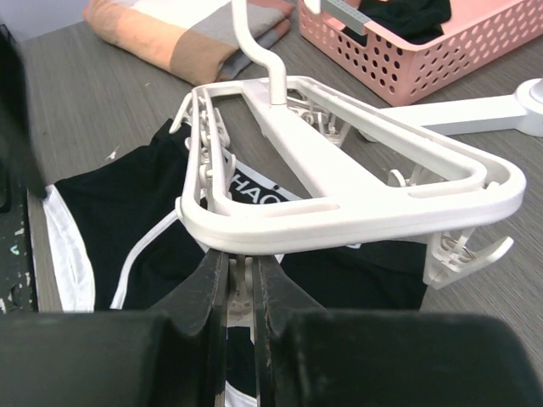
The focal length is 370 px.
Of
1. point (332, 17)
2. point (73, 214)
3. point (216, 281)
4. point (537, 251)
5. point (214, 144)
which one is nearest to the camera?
point (216, 281)

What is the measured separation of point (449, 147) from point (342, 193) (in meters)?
0.07

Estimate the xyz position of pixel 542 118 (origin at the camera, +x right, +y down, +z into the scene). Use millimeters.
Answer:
(255, -80, 361)

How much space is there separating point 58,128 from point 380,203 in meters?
0.43

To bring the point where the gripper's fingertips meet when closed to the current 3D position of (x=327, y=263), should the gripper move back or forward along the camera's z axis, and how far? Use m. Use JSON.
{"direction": "forward", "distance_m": 0.160}

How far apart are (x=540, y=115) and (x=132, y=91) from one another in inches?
17.57

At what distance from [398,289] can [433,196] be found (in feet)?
0.57

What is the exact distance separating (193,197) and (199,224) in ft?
0.06

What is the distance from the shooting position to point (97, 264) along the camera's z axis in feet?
1.05

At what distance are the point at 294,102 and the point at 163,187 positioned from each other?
15.4cm

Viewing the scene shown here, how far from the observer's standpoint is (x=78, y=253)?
0.33 meters

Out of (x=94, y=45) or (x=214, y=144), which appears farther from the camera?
(x=94, y=45)

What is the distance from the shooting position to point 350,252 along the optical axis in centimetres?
31.3

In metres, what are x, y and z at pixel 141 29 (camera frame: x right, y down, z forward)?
(-0.169, -0.226, 0.465)

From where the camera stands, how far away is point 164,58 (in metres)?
0.45

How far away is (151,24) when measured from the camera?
1.514 feet

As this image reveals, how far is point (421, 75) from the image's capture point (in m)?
0.37

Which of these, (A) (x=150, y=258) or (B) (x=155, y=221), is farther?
(B) (x=155, y=221)

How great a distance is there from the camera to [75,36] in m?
0.55

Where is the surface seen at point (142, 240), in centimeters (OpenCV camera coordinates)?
(-11.8, 3.4, 32.9)

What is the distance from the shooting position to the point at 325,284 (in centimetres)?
29.9

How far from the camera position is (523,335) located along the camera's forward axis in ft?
0.90

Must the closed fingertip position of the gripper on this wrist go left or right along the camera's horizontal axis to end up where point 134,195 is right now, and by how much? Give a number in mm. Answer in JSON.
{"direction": "left", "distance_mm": 125}

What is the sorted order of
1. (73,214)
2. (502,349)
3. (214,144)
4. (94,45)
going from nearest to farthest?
(502,349), (214,144), (73,214), (94,45)

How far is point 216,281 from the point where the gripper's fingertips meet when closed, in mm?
50

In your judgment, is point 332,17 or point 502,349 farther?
point 332,17

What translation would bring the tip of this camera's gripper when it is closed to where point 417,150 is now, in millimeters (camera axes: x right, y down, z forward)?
(82, -45, 31)
